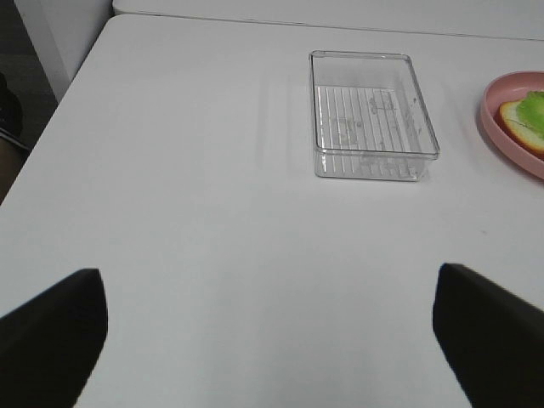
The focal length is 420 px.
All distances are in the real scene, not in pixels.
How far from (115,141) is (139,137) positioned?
28 millimetres

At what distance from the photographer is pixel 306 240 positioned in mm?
422

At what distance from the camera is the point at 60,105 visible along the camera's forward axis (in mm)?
535

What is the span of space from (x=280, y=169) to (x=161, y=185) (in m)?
0.135

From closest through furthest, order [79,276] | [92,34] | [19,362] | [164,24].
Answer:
[19,362] → [79,276] → [92,34] → [164,24]

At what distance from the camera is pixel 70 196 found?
0.443 meters

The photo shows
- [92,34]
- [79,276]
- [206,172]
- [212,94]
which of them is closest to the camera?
[79,276]

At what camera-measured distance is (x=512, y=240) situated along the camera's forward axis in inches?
17.19

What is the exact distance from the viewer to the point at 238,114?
54.4 cm

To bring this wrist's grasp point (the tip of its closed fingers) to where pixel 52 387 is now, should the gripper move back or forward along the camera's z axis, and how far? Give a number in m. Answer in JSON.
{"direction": "back", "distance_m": 0.028}

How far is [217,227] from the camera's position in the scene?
0.427 m

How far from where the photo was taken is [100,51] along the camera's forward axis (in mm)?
617

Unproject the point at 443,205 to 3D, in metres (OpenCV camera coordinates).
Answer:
(0.190, 0.022, 0.463)

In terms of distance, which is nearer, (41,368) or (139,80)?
(41,368)

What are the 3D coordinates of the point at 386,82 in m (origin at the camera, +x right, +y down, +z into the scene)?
(0.162, -0.143, 0.588)

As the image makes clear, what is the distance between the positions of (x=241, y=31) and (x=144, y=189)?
0.346 m

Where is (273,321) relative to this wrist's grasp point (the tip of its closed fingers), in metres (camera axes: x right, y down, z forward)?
(0.003, 0.087, 0.245)

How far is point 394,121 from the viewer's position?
1.806 feet

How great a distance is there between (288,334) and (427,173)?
0.257 meters

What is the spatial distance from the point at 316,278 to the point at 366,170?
142mm

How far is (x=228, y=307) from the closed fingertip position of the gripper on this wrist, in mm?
265

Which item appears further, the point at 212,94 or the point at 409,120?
the point at 212,94

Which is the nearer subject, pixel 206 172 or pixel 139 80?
pixel 206 172

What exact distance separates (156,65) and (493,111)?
18.28 inches

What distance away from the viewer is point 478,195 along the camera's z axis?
1.560ft

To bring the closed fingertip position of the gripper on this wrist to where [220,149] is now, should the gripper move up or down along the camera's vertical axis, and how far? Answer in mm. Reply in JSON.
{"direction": "up", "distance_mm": 75}

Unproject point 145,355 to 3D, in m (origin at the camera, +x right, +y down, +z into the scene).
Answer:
(-0.101, 0.138, 0.342)
